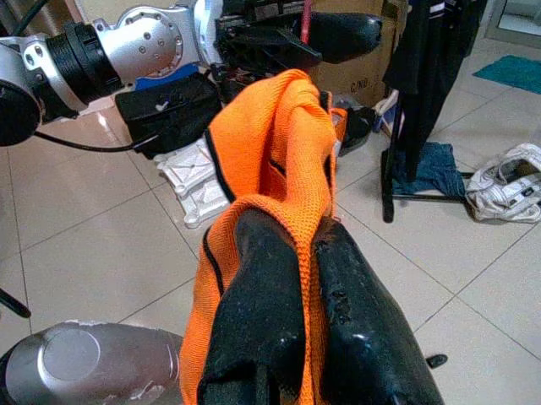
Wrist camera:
**Tell me how far it is between the orange cloth seen at <271, 144> and the point at <80, 38>.**
23.5 cm

**How far is it from the point at <24, 382> over to the point at <10, 115>?**
23.8 cm

**please estimate depth for the point at <10, 115>**
27.7 cm

**Depth of the orange cloth seen at <271, 144> from the viewer?**
14.0 cm

